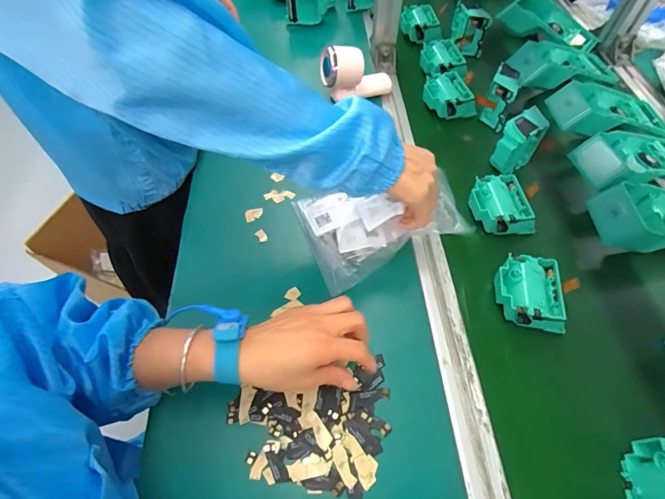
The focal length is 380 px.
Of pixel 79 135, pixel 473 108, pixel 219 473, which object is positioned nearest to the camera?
pixel 219 473

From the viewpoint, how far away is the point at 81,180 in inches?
19.72

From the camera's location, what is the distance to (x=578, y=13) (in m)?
0.815

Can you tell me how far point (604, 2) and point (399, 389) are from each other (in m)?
0.929

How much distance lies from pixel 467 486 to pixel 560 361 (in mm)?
175

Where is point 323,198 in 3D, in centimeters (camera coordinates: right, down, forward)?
(-1.2, -6.9, 51.1)

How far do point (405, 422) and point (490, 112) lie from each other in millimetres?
512

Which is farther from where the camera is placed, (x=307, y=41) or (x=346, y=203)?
(x=307, y=41)

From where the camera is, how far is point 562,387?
0.407 metres

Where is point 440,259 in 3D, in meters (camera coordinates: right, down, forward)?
(0.136, 0.012, 0.474)

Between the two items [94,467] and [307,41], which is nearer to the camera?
[94,467]

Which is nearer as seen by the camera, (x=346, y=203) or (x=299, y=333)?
(x=299, y=333)

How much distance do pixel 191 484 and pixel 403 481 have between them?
7.72 inches

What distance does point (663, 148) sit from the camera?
0.581 meters

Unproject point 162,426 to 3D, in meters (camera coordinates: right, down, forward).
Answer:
(-0.168, 0.175, 0.374)

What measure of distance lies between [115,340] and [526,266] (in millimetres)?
424

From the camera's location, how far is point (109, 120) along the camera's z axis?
0.434 meters

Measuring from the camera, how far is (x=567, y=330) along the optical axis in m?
0.431

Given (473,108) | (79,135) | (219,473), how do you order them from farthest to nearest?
1. (473,108)
2. (79,135)
3. (219,473)

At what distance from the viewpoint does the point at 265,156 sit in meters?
0.324

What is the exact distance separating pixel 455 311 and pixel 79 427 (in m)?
0.365

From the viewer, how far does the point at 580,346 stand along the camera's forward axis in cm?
42.4

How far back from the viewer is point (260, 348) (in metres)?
0.326
